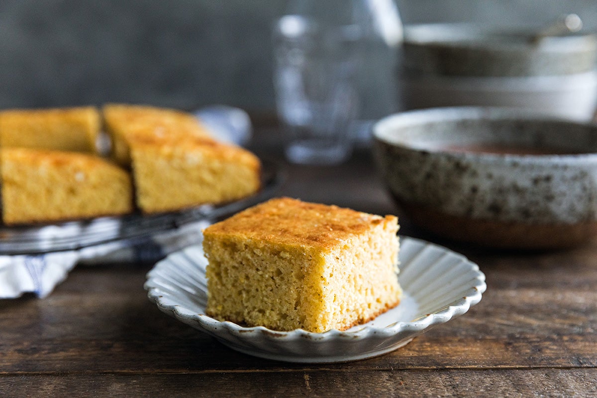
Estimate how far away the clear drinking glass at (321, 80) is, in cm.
103.7
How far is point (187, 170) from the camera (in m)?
0.92
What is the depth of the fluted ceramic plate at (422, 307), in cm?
70.5
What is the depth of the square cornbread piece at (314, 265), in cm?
70.5
